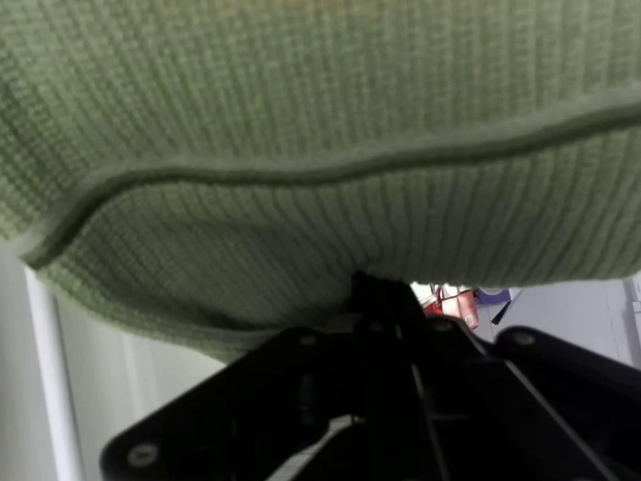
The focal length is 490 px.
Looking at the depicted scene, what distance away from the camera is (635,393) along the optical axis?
0.338 ft

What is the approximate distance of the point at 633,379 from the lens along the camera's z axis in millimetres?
108

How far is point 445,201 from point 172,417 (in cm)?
7.6

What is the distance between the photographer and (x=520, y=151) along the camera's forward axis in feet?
0.34

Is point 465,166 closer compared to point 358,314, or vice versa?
point 465,166

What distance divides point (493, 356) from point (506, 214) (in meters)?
0.03

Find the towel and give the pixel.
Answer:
(290, 87)

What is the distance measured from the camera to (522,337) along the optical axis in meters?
0.12

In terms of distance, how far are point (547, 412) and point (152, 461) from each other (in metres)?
0.07

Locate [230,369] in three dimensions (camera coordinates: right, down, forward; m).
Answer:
(-0.020, 0.028, 0.106)

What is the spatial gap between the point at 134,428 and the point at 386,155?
0.240 ft

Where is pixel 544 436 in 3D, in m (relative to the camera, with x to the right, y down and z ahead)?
(0.036, 0.032, 0.082)

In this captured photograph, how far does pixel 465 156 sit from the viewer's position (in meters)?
0.10

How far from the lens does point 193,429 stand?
0.291 feet

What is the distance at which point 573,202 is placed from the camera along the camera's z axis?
0.371ft

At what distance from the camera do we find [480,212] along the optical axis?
0.390 feet
